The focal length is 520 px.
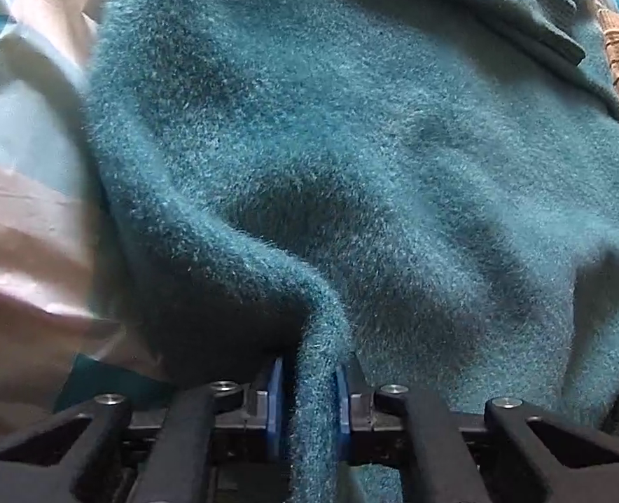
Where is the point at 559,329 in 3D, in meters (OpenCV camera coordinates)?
(0.121, 0.038, 0.231)

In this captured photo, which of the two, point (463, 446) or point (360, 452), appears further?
point (360, 452)

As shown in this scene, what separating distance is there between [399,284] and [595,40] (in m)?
0.370

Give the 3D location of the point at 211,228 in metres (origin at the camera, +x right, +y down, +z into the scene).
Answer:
(-0.028, -0.006, 0.148)

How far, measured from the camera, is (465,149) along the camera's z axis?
0.866 feet

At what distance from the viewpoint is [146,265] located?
0.146m

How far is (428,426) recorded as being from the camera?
0.088 m

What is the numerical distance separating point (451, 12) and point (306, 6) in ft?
0.395

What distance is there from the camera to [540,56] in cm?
35.4

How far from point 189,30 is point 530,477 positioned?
185 mm

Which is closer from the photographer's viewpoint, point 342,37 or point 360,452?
point 360,452

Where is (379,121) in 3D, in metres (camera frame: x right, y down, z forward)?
(0.033, -0.061, 0.241)

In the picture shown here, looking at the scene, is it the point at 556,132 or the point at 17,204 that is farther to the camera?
the point at 556,132

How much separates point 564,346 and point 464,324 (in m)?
0.059

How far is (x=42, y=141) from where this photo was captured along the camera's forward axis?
14.9 cm

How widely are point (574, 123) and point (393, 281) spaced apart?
0.255 m

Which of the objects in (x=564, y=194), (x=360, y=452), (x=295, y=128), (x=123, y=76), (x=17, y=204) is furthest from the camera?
(x=564, y=194)

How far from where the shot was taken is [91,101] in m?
0.156

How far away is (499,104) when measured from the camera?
30.5 cm

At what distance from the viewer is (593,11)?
425mm

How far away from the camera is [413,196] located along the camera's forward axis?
0.239 m

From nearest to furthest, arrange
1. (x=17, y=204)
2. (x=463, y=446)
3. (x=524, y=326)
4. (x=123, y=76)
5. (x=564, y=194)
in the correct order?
1. (x=463, y=446)
2. (x=17, y=204)
3. (x=123, y=76)
4. (x=524, y=326)
5. (x=564, y=194)

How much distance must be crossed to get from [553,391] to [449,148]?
133 millimetres
